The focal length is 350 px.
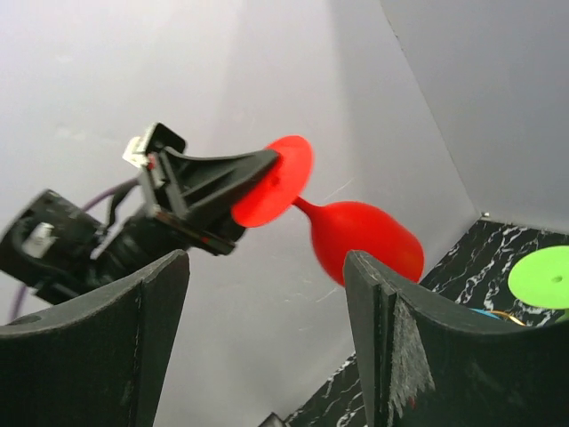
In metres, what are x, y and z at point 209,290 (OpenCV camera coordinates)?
(-0.149, 0.145, 0.690)

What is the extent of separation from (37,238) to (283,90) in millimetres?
530

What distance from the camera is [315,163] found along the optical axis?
0.74 m

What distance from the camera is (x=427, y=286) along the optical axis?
0.84 m

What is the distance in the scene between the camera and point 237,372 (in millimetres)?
741

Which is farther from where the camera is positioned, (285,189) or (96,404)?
(285,189)

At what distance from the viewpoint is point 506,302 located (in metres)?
0.69

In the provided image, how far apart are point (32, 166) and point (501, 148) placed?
901 mm

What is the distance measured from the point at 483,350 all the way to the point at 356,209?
9.18 inches

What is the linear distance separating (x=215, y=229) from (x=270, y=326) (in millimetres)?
532

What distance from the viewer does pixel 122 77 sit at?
577 millimetres

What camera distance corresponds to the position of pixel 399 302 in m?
0.09

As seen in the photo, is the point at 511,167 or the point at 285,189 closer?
the point at 285,189

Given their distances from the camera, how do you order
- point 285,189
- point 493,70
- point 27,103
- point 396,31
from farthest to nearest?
1. point 396,31
2. point 493,70
3. point 27,103
4. point 285,189

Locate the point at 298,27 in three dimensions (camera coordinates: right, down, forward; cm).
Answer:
(2.6, -36.9, 67.7)

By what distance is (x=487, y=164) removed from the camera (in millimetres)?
813

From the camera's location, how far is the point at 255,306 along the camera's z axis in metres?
0.73
